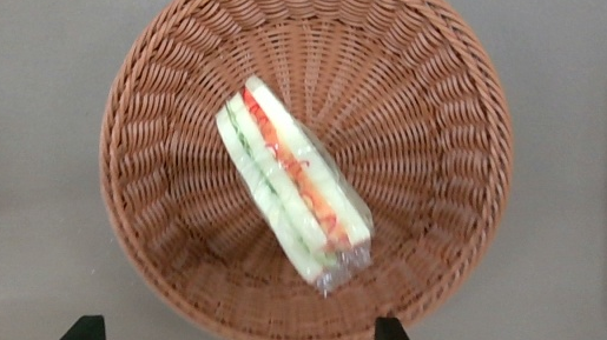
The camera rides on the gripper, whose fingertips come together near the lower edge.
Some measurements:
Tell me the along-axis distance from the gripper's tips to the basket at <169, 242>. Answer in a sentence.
The forward distance from the fingertips along the approach axis to the basket at <169, 242> is 20 centimeters.

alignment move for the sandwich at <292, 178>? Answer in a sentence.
Getting the TCP in line with the sandwich at <292, 178> takes 2 centimeters to the right and 3 centimeters up.

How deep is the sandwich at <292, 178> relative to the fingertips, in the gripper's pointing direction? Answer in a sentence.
Along the gripper's pointing direction, the sandwich at <292, 178> lies ahead of the fingertips by 13 centimeters.

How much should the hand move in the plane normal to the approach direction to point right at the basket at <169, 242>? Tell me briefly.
Go 7 centimeters to the left and 3 centimeters down.

